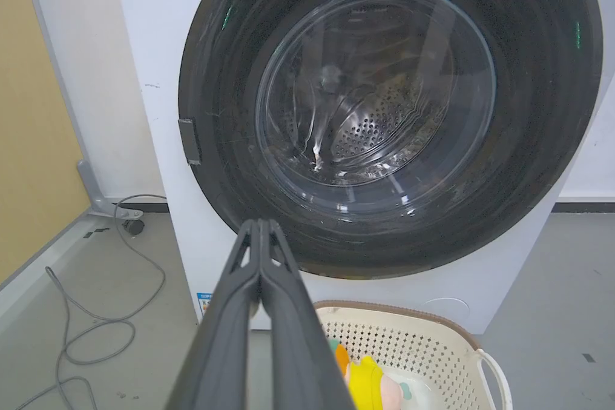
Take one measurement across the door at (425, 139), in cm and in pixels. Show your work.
True size ≈ 49.6 cm
Opposite edges: (181, 139), (581, 139)
Size in the image = 581 − 181 = 400 px
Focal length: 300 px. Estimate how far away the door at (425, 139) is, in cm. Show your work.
Depth = focal length × true size ÷ size in the image = 300 × 49.6 ÷ 400 = 37.2 cm
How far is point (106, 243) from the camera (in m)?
1.046
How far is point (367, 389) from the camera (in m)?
0.485
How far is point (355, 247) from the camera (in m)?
0.467
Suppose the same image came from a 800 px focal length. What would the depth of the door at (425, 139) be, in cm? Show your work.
Depth = focal length × true size ÷ size in the image = 800 × 49.6 ÷ 400 = 99.2 cm
